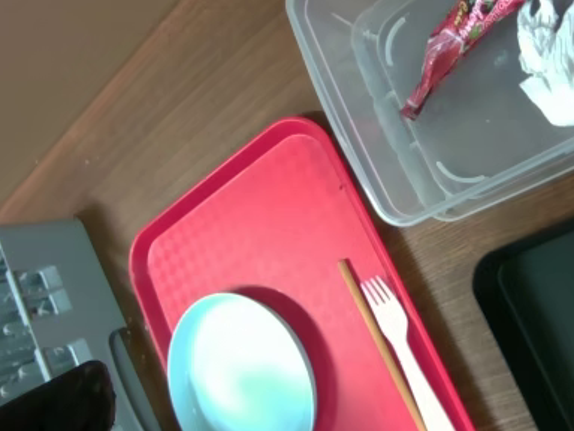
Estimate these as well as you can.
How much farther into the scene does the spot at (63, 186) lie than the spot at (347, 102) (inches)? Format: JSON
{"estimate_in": 14}
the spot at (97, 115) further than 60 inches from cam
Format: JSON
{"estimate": false}
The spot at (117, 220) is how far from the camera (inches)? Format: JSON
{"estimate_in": 24}
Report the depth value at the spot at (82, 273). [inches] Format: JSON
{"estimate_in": 24}
